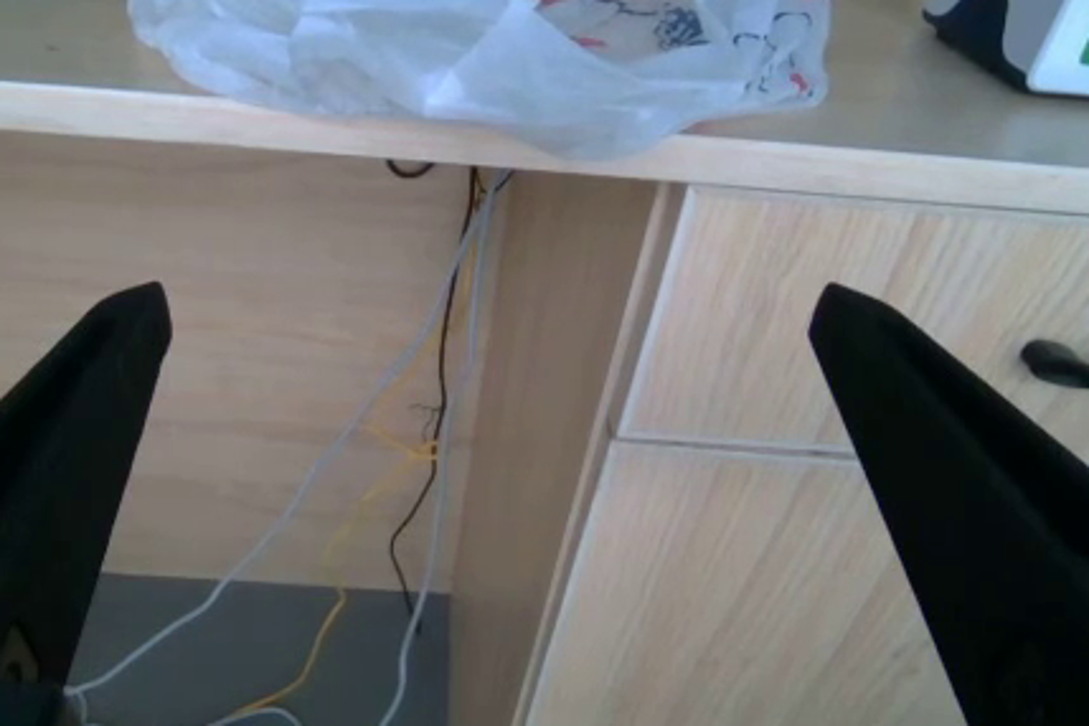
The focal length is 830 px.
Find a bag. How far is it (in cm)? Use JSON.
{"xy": [422, 49], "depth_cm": 21.2}
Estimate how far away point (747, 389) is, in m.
0.38
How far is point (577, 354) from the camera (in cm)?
45.8
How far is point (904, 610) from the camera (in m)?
0.49
